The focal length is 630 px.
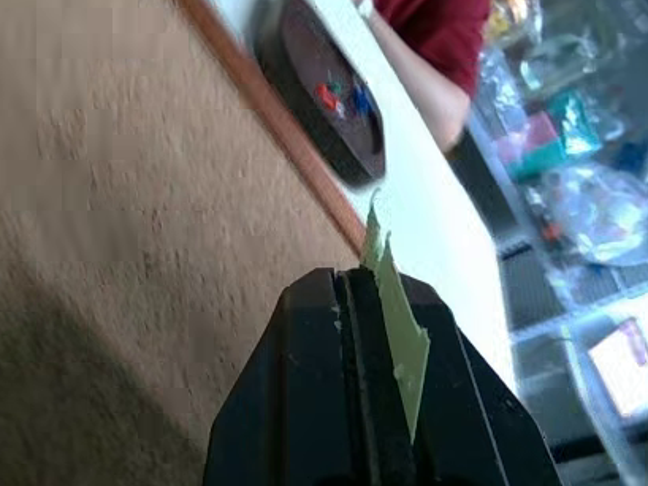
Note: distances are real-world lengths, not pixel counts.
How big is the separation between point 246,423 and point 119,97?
10.3 centimetres

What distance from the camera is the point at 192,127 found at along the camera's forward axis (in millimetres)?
169

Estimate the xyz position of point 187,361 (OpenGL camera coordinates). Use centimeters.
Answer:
(-2.8, -2.4, -12.6)

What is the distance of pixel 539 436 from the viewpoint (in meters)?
0.06

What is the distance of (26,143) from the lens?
0.11 metres

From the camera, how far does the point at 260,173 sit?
0.642ft

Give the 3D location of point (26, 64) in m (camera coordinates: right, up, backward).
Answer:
(-0.059, 0.036, -0.120)

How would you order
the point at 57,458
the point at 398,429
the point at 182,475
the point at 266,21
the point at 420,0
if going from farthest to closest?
the point at 420,0 → the point at 266,21 → the point at 182,475 → the point at 57,458 → the point at 398,429

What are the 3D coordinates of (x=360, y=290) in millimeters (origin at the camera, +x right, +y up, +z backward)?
(5, -6, -80)

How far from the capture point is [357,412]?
63 millimetres

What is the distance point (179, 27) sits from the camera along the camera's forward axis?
187mm

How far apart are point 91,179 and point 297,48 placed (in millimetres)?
161

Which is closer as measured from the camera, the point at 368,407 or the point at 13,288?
the point at 368,407

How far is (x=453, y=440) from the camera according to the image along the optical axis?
60 mm

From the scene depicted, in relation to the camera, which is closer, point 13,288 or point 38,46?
point 13,288

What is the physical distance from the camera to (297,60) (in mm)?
256

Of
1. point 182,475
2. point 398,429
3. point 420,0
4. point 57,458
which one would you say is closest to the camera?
point 398,429

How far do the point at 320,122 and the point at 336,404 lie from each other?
20.8cm

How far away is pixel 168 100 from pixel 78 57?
30 mm

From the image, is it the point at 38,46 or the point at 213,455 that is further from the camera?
the point at 38,46

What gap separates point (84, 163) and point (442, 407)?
0.09 meters

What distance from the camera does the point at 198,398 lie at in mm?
125
